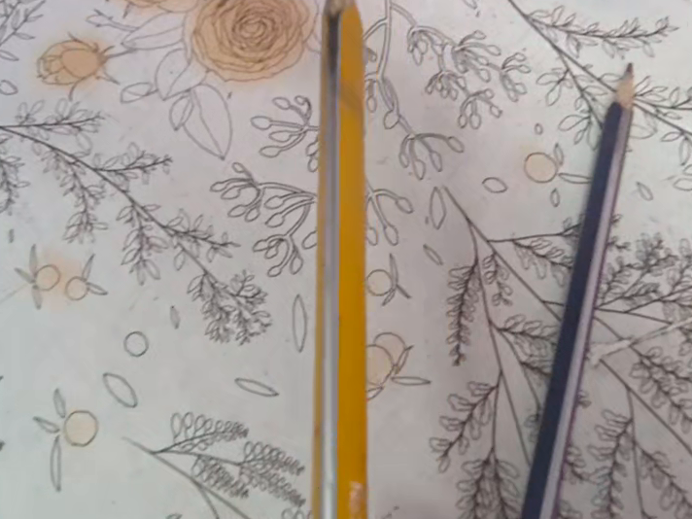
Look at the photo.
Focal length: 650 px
- measured depth of point (71, 449) (mm): 155
- point (477, 272) depth from viewpoint (mm): 170
- spatial distance point (477, 272) to point (105, 361) (mm): 97
- farther item, point (67, 93) vs point (43, 494): point (67, 93)
- point (460, 20) depth (from camera) (mm): 203
- depth difference (point (377, 51) farther than point (105, 361)) (mm): 36
- point-to-point distance point (67, 93)–point (460, 20) (mm): 121
